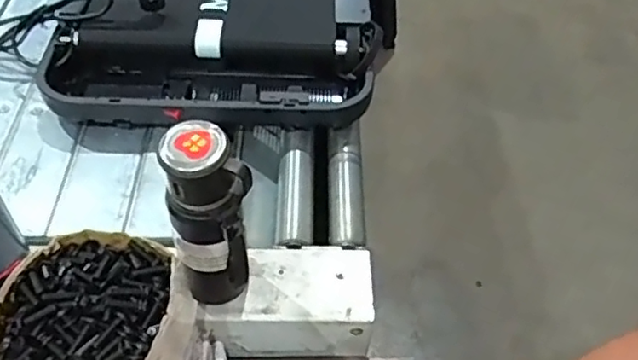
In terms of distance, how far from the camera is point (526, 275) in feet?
5.244

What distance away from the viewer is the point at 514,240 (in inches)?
65.25

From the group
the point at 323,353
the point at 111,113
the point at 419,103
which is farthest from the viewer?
the point at 419,103

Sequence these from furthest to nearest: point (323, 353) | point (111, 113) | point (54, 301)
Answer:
point (111, 113) > point (323, 353) > point (54, 301)

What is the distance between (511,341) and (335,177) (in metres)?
0.866

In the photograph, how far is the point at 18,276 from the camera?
513 mm

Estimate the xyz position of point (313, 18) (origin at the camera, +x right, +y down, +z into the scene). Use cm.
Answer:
(-0.8, -29.2, 110.9)

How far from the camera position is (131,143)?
2.874ft

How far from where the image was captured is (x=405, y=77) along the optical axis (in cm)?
209.8

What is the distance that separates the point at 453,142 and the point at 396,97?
242 mm

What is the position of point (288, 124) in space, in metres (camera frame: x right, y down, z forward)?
(-0.044, -0.080, 0.886)

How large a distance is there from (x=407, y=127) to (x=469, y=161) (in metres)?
0.229

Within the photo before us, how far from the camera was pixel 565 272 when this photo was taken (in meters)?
1.612

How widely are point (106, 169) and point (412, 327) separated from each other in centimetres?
90.2

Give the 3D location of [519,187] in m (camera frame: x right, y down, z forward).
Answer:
(0.589, 0.022, 1.779)

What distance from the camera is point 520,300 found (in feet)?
5.105

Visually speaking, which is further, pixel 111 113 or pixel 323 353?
pixel 111 113

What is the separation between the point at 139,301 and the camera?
50.4 centimetres

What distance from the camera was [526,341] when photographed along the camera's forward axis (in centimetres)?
147.6

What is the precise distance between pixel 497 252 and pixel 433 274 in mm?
197

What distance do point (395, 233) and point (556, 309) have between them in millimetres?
450

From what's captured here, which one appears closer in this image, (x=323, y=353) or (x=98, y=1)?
(x=323, y=353)

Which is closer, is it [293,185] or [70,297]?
[70,297]
